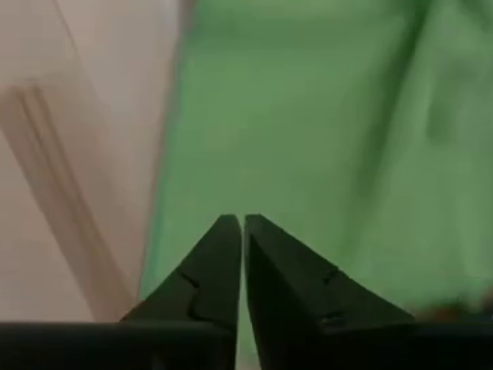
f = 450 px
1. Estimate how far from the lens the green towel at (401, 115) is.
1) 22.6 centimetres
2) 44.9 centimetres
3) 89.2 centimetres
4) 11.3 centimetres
1) 22.6 centimetres
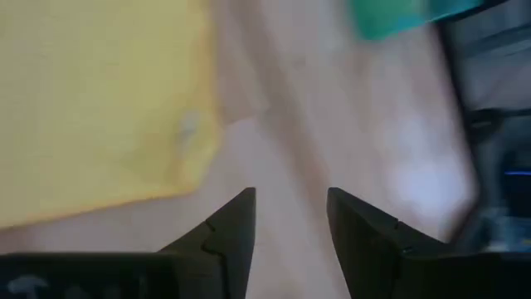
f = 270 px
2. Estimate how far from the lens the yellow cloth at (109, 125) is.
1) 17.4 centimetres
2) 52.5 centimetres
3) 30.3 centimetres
1) 17.4 centimetres
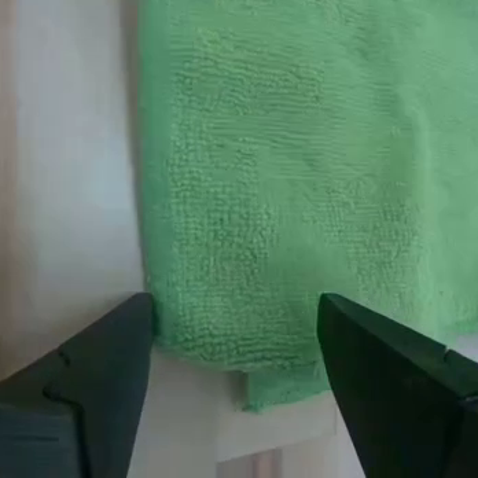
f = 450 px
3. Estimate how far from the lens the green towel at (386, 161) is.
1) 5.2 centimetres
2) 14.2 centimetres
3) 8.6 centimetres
2) 14.2 centimetres
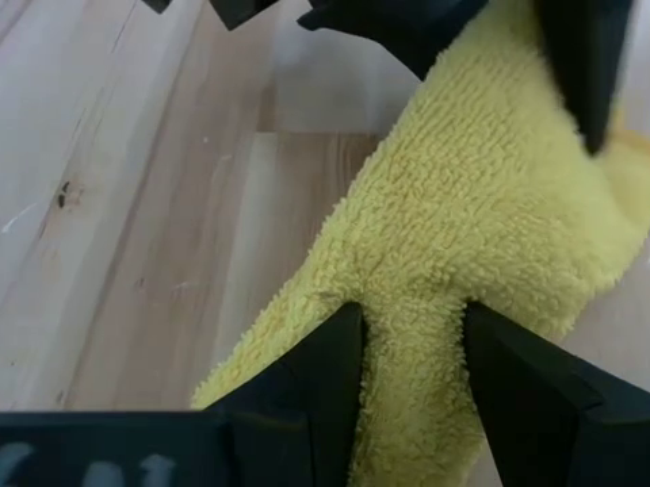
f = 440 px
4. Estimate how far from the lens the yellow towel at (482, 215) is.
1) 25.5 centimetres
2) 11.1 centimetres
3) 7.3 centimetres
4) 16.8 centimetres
2) 11.1 centimetres
